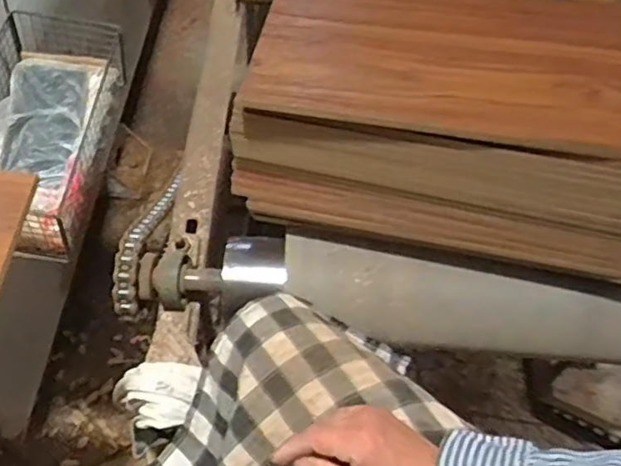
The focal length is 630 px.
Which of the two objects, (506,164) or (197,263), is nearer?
(506,164)

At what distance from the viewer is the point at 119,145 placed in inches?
60.49

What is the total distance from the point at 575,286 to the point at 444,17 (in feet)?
1.016

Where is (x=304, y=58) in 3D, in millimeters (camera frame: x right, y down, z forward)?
(-6, -164, 588)

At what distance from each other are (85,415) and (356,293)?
839 millimetres

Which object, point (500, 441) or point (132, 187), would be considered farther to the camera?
point (132, 187)

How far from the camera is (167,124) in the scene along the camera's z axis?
1.736 meters

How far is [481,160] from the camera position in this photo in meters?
0.573

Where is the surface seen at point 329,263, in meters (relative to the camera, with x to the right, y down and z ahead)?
(0.019, 0.033, 0.699)

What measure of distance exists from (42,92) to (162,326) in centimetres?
30.4

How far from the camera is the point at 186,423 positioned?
673 millimetres

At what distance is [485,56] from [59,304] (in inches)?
38.62

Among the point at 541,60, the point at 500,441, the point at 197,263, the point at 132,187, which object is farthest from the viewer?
the point at 132,187

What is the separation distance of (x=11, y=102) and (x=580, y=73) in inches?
22.71

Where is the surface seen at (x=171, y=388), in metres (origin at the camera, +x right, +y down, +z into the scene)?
(-0.156, 0.174, 0.695)

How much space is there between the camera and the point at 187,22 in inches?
77.44

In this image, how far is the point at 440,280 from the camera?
710mm

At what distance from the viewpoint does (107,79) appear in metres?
0.674

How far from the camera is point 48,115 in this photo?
65.9cm

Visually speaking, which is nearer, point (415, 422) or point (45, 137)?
point (415, 422)

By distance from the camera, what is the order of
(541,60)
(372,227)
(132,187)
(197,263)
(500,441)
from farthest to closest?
(132,187), (197,263), (372,227), (541,60), (500,441)

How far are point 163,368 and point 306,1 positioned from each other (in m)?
0.429

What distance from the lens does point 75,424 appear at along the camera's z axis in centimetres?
126.5
